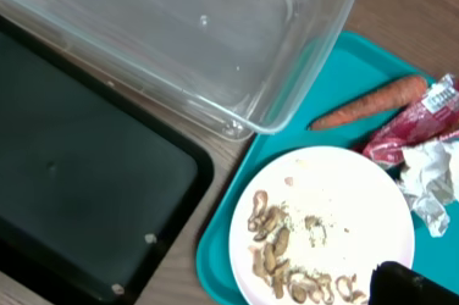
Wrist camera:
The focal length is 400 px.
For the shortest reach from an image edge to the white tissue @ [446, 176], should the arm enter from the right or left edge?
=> right
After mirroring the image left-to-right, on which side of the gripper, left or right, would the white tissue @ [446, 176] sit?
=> left
